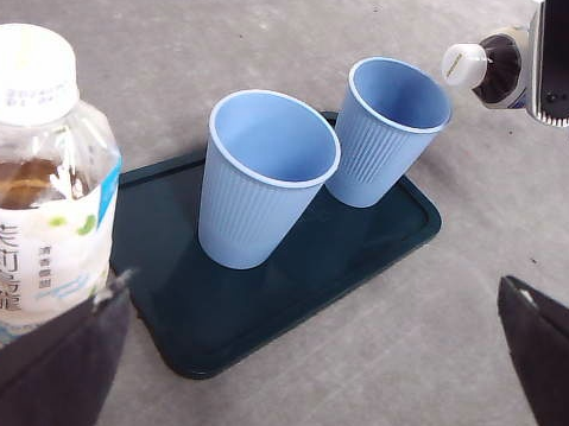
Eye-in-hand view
Alignment to the bottle located at <25, 161>, two components please: lateral and vertical. Answer in cm. Count left and down as positive.
=> 9.7, -0.9
Question for the scene: gripper goes 40cm ahead in its facing direction — is the tray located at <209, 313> still beyond it?
=> No
If I'm looking through this camera, how far away is the bottle located at <25, 161> (cm)?
=> 18.0
Looking at the image, is the tray situated on the gripper's left or right?
=> left
